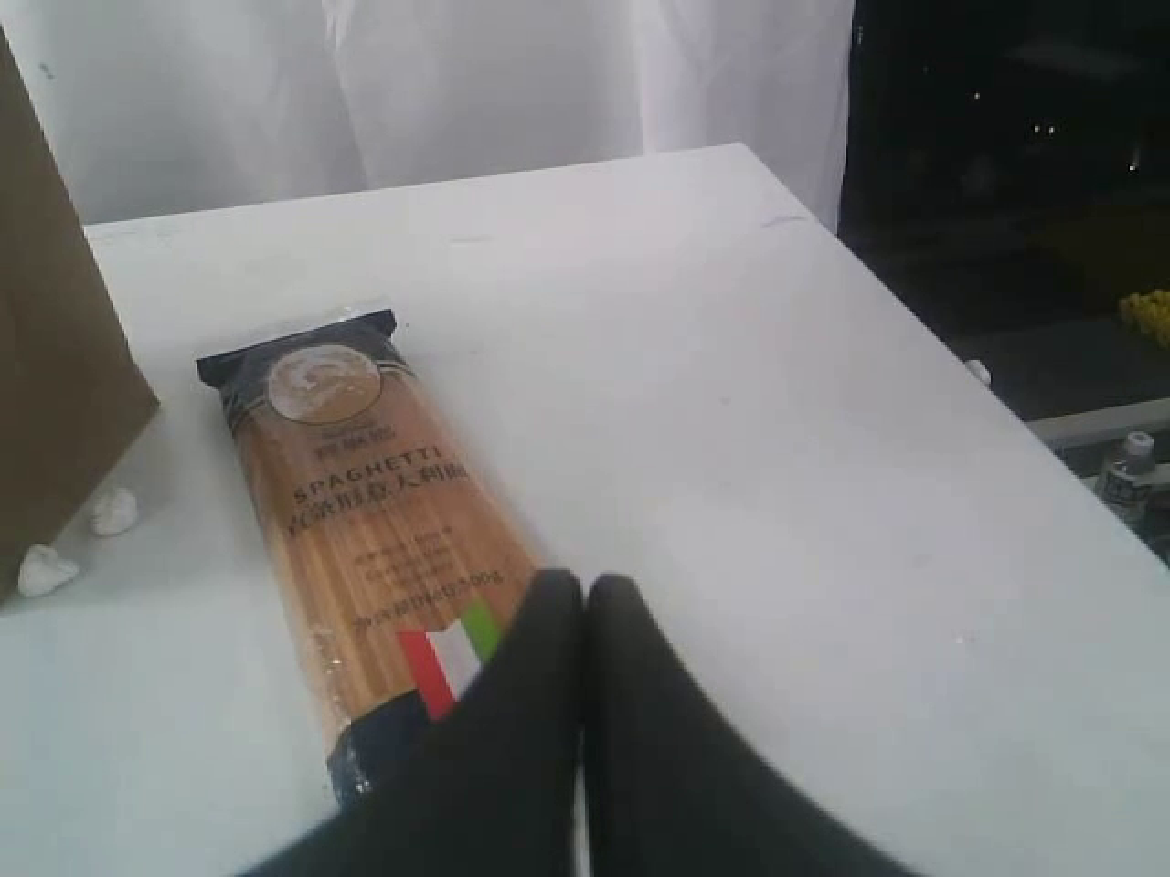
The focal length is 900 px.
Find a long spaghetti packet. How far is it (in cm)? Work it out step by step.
Position in the image: (404, 570)
Edge pixels: (277, 579), (497, 508)
Span in pixels = √((497 - 277)² + (579 - 508)²) = 231 px
Physical span ≈ 8.5 cm
Distance = focal length × physical span / span in pixels = 900 × 8.5 / 231 = 33.1 cm
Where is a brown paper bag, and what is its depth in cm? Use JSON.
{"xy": [75, 393], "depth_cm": 40.2}
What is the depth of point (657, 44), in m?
0.779
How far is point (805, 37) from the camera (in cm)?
80.6
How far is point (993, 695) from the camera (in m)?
0.296
